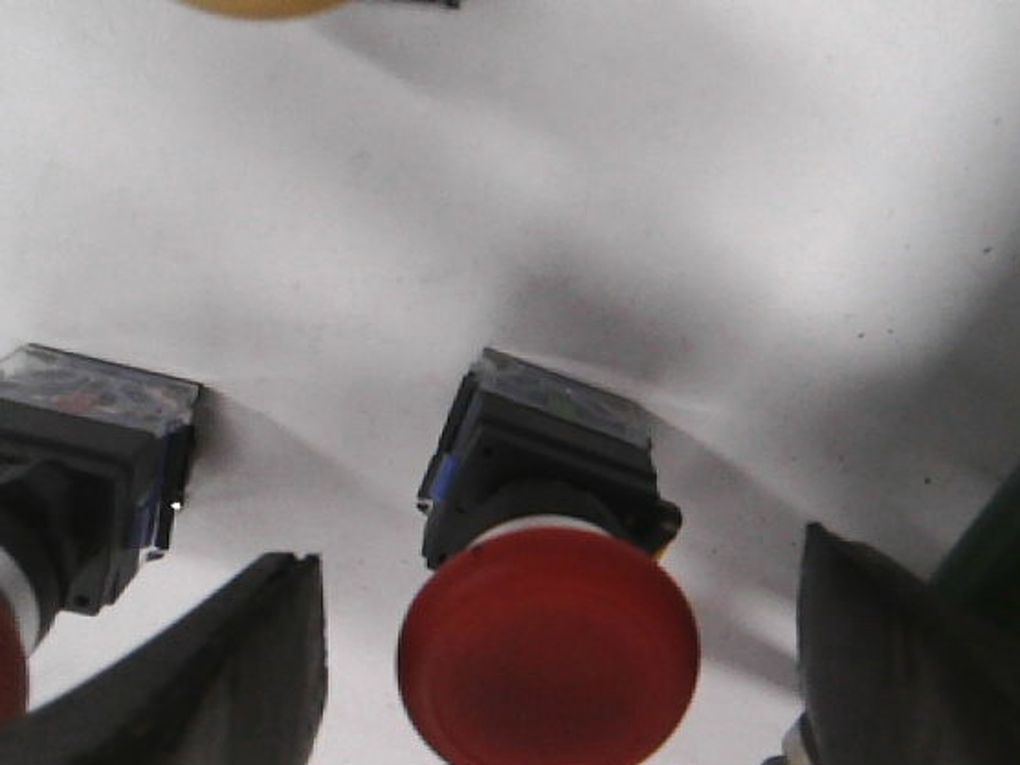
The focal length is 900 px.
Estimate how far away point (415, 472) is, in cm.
18.6
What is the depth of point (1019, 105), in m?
0.17
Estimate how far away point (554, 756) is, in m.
0.12
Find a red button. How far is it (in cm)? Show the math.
Location: (551, 643)
Endpoints: (399, 660), (698, 660)
Size in pixels = 698 − 399 = 299 px
Physical size ≈ 3.7 cm
Distance = focal length × physical size ÷ size in pixels = 900 × 3.7 ÷ 299 = 11.1 cm
